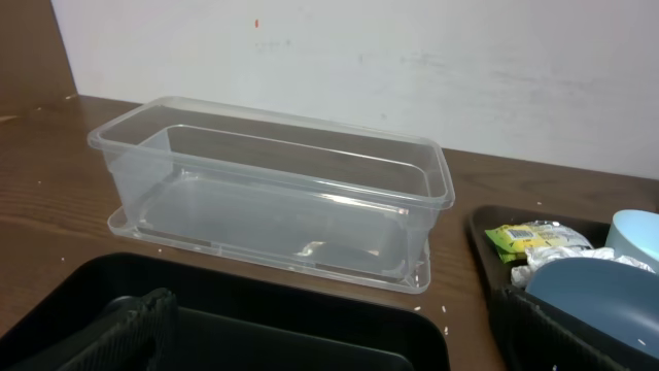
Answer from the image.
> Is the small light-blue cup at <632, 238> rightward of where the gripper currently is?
yes
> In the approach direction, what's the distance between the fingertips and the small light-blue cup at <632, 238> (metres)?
That'd be 0.214 m.
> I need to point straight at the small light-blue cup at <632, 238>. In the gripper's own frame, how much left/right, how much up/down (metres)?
Move 0.311 m right and 0.127 m down.
